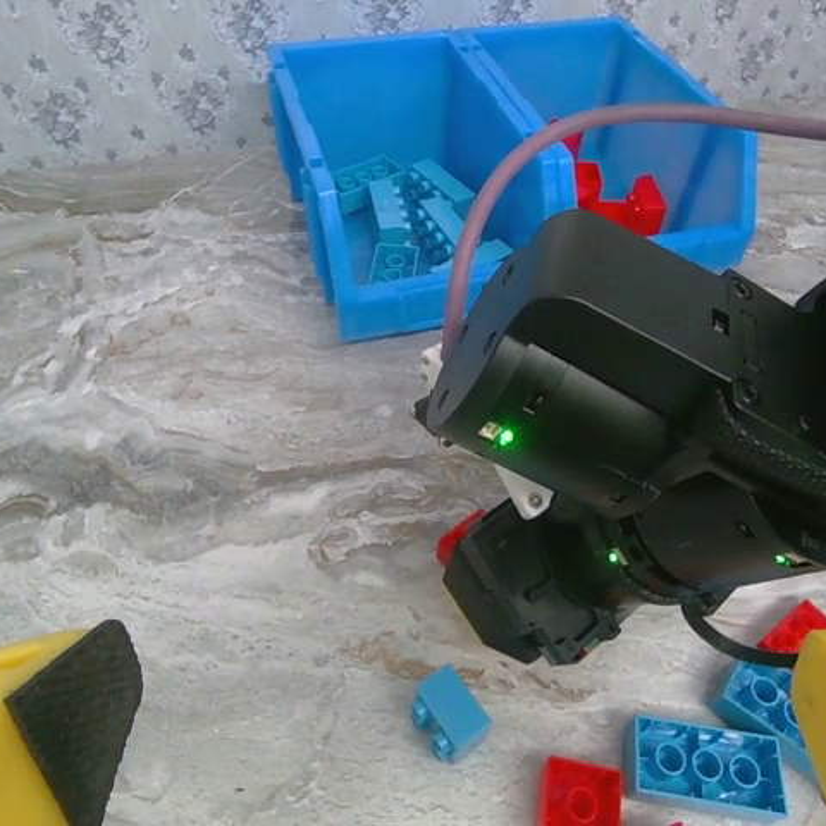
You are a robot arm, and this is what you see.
(1) If the box drawn around the red lego at x=580, y=792 is expanded until it covers the light blue lego at x=721, y=773 too, which vertical edge of the box stays where it was, the right or left one?
Solution: Left
(2) If this photo were mirrored top-to-bottom, would the blue brick at x=756, y=697 appear on the right or left of the red lego at x=580, y=792?
Solution: Right
(3) Which side edge of the image, left or right, would the light blue lego at x=721, y=773 reach if pushed sideways along the longest route out?
Solution: Left
